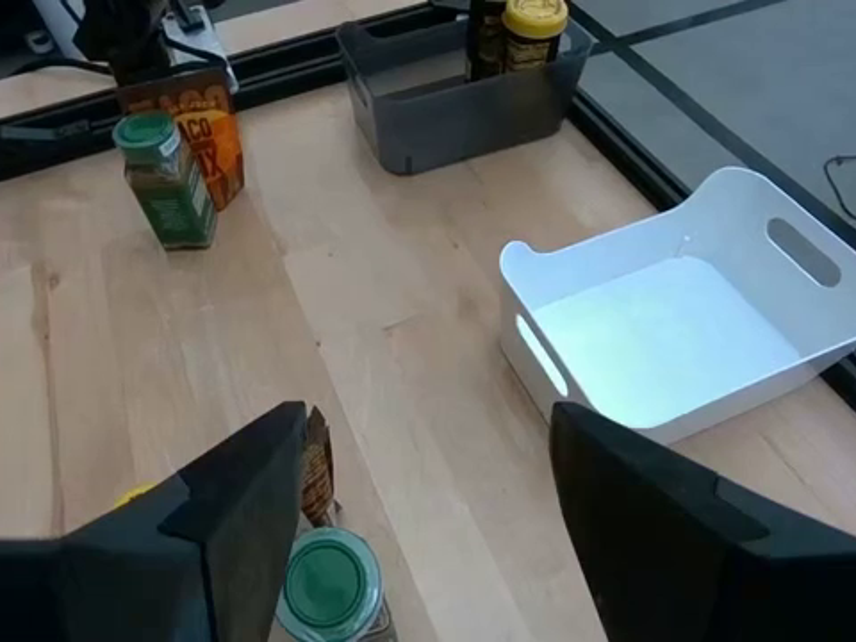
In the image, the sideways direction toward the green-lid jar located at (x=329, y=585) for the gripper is left.
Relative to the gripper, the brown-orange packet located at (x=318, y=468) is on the left.
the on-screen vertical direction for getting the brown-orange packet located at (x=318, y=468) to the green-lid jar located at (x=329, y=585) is down
